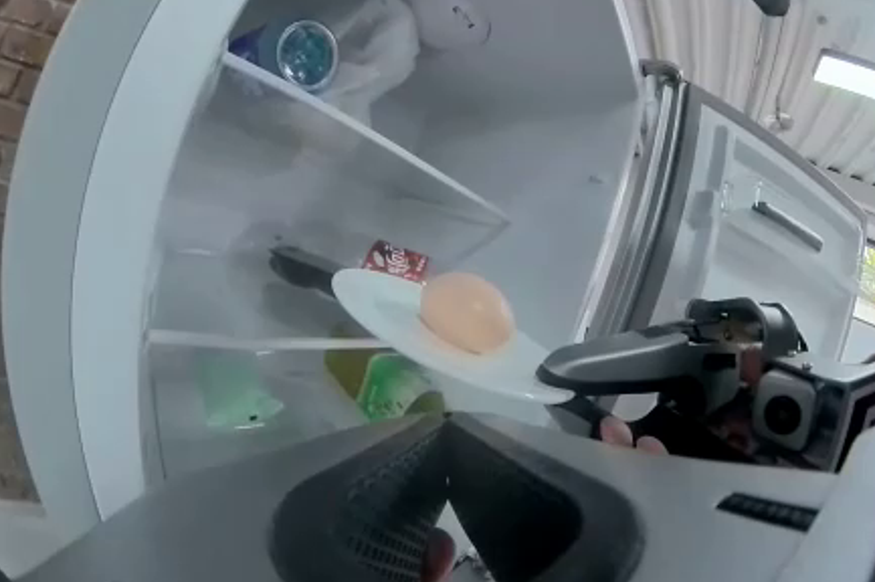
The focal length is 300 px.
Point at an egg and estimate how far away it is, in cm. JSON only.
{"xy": [463, 310], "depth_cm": 16.2}
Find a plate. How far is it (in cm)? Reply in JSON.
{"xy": [382, 302], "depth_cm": 16.9}
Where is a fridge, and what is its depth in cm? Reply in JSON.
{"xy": [548, 162], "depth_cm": 43.7}
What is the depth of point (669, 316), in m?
0.32
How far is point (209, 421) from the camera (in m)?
0.28
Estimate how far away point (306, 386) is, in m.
0.52
